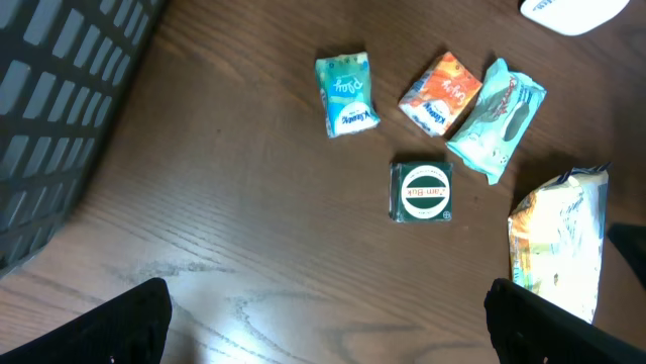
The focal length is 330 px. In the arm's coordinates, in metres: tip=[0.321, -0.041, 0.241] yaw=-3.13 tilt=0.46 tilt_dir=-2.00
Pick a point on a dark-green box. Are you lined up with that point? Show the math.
Dark-green box: at (420, 178)
Where the gripper would land: (274, 204)
Offset right in the picture ≈ 0.147 m
Offset up in the picture ≈ 0.028 m
Picture right, in the arm's axes = (cos(yaw), sin(yaw)) = (cos(-3.13), sin(-3.13)) = (-1.000, -0.012)
Picture up, in the arm's axes = (-sin(yaw), cos(yaw)) = (0.012, -1.000)
Move = offset right * picture right + offset up * picture up = 0.147 * (-1.000, -0.012) + 0.028 * (0.012, -1.000) = (-0.147, -0.030) m
Target = tip + move = (0.321, -0.041) + (-0.147, -0.030) = (0.174, -0.071) m
Length of the move = sqrt((-0.147)^2 + (-0.030)^2) = 0.150 m
Lined up (within 0.02 m)? 0.150 >= 0.02, so no
